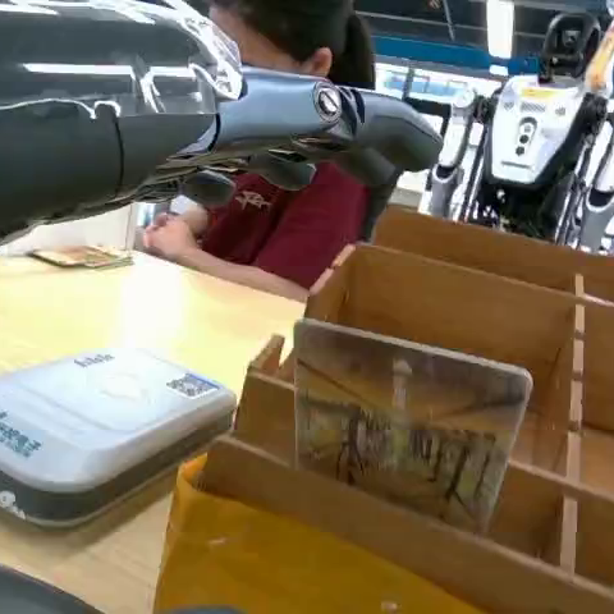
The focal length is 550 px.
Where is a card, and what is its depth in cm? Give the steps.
Position in the image: (411, 408)
Endpoints: (296, 399), (509, 453)
Size in pixels = √((509 − 296)² + (453 − 399)²) = 220 px
Actual size ≈ 5.1 cm
Distance from the camera = focal length × actual size / size in pixels = 550 × 5.1 / 220 = 12.8 cm
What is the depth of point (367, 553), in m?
0.14
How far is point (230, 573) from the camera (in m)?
0.15
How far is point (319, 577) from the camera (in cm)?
14.1
